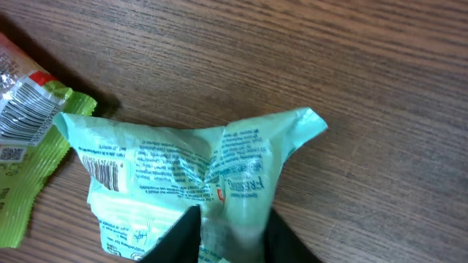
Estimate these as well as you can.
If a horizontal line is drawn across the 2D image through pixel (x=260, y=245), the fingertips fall above it.
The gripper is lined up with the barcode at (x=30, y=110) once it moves 97 millimeters to the left and 33 millimeters up.
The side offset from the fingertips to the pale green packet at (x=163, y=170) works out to 28 millimeters to the left.
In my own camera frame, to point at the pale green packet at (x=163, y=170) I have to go up.
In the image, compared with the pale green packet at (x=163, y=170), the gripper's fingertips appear lower.
